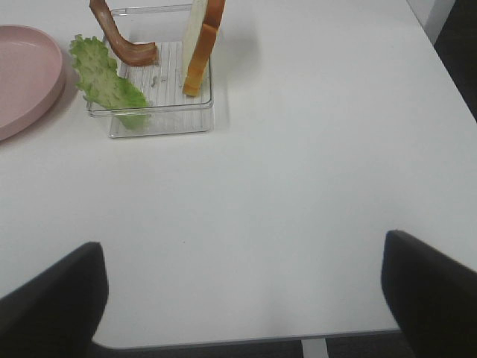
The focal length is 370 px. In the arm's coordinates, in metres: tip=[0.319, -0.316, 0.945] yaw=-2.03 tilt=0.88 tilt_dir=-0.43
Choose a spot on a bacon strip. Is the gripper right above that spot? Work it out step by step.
Bacon strip: pixel (133, 54)
Going straight down, the gripper lands at: (239, 331)
Gap right in the picture ~ -0.138 m
Gap up in the picture ~ 0.335 m
Picture right, in the arm's axes = (cos(yaw), sin(yaw)) = (cos(-2.03), sin(-2.03)) = (-0.443, -0.896)
Picture up, in the arm's axes = (-sin(yaw), cos(yaw)) = (0.896, -0.443)
Move = gap right * picture right + gap up * picture up = -0.138 * (-0.443, -0.896) + 0.335 * (0.896, -0.443) = (0.361, -0.025) m
Target = tip + move = (0.319, -0.316) + (0.361, -0.025) = (0.680, -0.341) m
Length of the move = sqrt(0.361**2 + (-0.025)**2) = 0.362 m
Lined up (within 0.02 m)? 0.362 >= 0.02, so no
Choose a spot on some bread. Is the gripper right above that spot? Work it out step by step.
Bread: pixel (206, 11)
Going straight down, the gripper lands at: (239, 331)
Gap right in the picture ~ -0.033 m
Gap up in the picture ~ 0.285 m
Picture right, in the arm's axes = (cos(yaw), sin(yaw)) = (cos(-2.03), sin(-2.03)) = (-0.443, -0.896)
Picture up, in the arm's axes = (-sin(yaw), cos(yaw)) = (0.896, -0.443)
Move = gap right * picture right + gap up * picture up = -0.033 * (-0.443, -0.896) + 0.285 * (0.896, -0.443) = (0.270, -0.097) m
Target = tip + move = (0.319, -0.316) + (0.270, -0.097) = (0.589, -0.413) m
Length of the move = sqrt(0.270**2 + (-0.097)**2) = 0.287 m
Lined up (within 0.02 m)? 0.287 >= 0.02, so no
